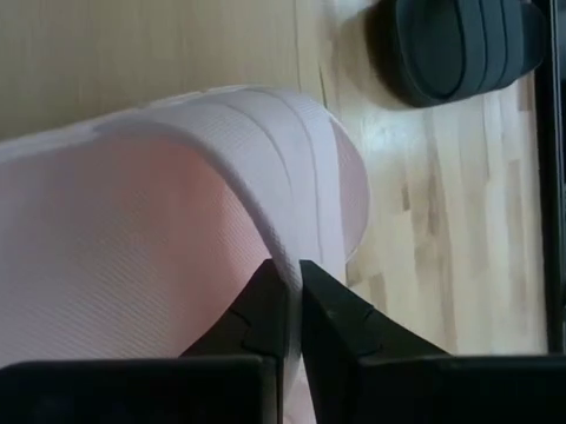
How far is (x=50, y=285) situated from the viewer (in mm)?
153

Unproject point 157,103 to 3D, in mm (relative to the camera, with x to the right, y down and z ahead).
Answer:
(-67, -58, 200)

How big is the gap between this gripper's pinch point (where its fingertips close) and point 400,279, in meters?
0.249

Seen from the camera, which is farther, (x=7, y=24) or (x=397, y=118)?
(x=397, y=118)

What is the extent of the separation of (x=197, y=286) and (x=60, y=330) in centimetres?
5.9

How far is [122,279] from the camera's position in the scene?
159 millimetres

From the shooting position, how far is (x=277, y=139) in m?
0.127

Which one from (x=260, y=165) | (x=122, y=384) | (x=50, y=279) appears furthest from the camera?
(x=50, y=279)

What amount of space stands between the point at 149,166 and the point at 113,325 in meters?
0.068

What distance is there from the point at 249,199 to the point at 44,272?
0.109 m

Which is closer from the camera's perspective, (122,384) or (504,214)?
(122,384)

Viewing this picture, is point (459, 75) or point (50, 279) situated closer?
point (50, 279)

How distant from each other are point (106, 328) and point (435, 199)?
30.6cm

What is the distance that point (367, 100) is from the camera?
0.303 meters

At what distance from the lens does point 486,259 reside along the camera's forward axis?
42.9 cm

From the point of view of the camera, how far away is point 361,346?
63 millimetres

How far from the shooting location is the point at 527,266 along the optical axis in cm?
49.3

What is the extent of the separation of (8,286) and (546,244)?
1.924ft

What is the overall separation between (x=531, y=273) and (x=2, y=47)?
0.574m

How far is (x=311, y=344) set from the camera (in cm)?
8.6

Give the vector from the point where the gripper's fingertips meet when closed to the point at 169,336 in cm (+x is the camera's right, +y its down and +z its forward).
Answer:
(-5.3, 3.4, 5.0)

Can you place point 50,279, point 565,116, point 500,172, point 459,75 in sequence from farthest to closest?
point 565,116 > point 500,172 > point 459,75 > point 50,279

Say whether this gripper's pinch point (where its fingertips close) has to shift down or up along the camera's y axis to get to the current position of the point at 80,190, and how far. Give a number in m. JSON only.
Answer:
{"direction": "up", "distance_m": 0.027}

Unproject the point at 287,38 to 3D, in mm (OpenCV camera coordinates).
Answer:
(2, -115, 253)

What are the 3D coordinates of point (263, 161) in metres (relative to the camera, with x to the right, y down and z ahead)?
(-0.006, -0.015, 0.113)

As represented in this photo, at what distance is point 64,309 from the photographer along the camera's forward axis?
0.154 meters

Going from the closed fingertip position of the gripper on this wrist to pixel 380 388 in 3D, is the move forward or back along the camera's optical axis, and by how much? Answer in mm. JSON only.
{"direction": "back", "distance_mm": 57}
